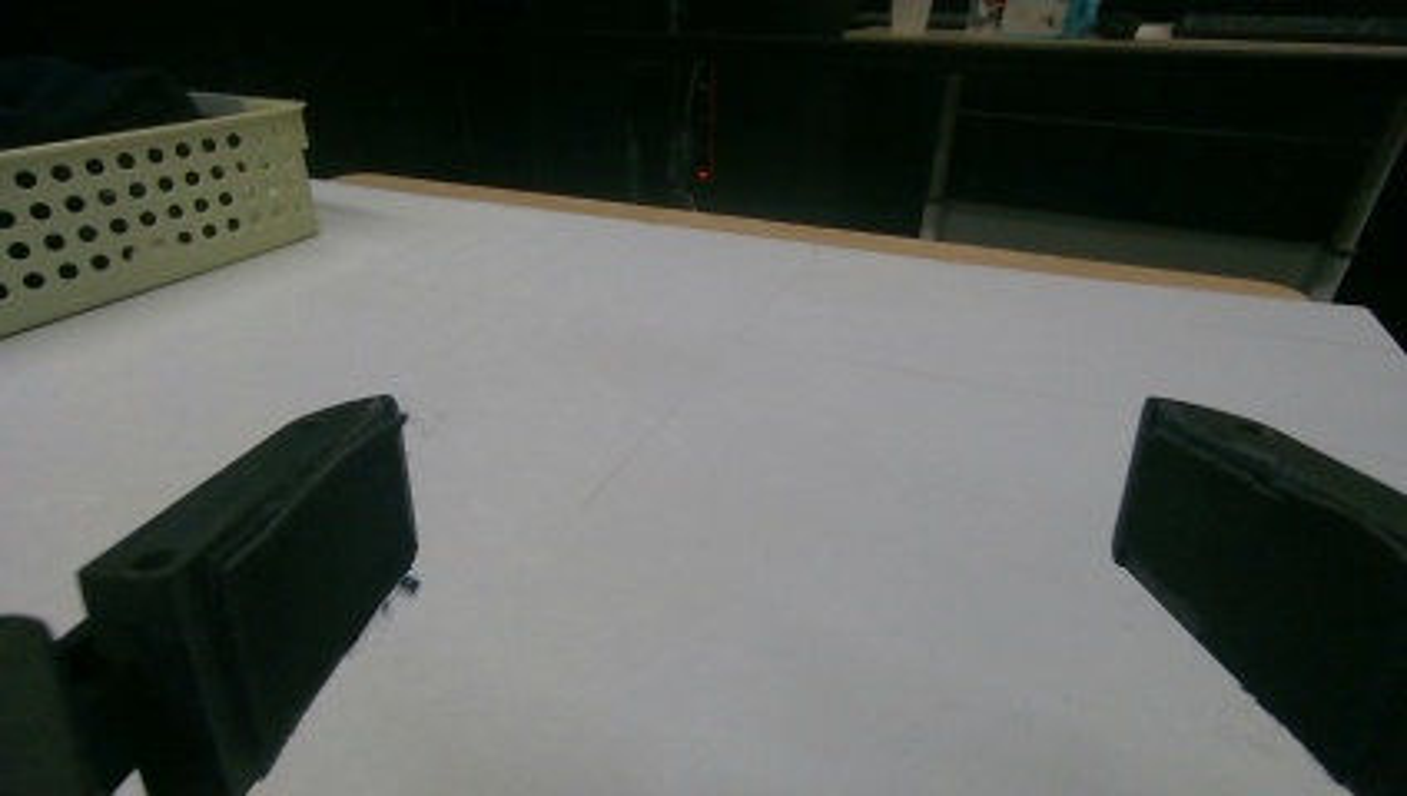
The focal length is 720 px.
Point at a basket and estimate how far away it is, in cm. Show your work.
Location: (150, 200)
Edges: (124, 135), (169, 280)
Size in pixels = √((169 − 124)² + (280 − 135)²) = 152 px
Actual size ≈ 7.7 cm
Distance from the camera = focal length × actual size / size in pixels = 720 × 7.7 / 152 = 36.5 cm
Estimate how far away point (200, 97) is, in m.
0.49
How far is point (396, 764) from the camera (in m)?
0.16
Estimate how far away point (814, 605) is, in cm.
19.9
